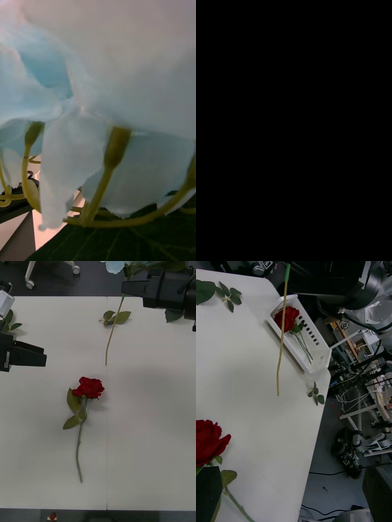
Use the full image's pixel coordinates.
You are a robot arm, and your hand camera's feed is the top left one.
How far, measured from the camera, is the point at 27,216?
8.345ft

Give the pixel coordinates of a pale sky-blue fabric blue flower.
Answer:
(102, 82)

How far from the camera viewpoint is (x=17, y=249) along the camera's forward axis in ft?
7.308

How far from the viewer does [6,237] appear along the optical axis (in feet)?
8.204

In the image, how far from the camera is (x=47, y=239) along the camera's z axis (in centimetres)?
64.4

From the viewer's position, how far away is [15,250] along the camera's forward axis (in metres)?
2.250
